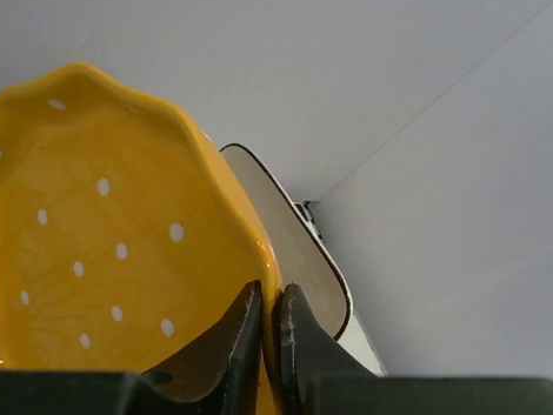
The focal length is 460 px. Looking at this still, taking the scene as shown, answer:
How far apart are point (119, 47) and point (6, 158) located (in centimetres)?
21.6

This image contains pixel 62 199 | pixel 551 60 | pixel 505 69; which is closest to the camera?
pixel 62 199

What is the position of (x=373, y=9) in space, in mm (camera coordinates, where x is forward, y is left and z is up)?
(457, -94, 191)

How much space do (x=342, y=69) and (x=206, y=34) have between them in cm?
17.1

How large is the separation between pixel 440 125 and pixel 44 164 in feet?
1.791

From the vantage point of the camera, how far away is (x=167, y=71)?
0.430 metres

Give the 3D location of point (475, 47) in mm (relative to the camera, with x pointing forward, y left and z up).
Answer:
(564, -242, 194)

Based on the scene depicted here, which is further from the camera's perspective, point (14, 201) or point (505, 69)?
point (505, 69)

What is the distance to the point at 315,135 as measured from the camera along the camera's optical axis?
610mm

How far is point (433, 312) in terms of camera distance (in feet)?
2.054

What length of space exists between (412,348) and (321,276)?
0.462 metres

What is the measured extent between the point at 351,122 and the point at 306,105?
0.090 m

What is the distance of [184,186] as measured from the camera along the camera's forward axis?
167 mm

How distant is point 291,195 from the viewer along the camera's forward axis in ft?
2.395

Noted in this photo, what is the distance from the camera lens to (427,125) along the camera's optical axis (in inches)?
25.37

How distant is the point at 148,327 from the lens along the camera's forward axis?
178mm

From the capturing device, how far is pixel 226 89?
0.480 meters

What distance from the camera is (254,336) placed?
0.312 feet

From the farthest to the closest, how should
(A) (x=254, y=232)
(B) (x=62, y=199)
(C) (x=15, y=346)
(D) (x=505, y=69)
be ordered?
(D) (x=505, y=69), (C) (x=15, y=346), (B) (x=62, y=199), (A) (x=254, y=232)

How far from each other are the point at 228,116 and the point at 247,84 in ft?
0.161

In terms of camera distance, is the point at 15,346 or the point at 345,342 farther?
the point at 345,342

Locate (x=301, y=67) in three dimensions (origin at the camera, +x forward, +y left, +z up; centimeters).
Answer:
(49.0, -2.7, 14.5)

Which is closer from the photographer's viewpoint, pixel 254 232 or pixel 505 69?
pixel 254 232
